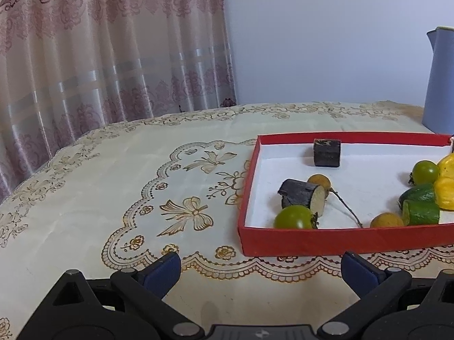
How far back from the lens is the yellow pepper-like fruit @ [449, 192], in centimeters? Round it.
22

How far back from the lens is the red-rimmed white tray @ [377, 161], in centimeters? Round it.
32

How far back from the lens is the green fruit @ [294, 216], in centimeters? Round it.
20

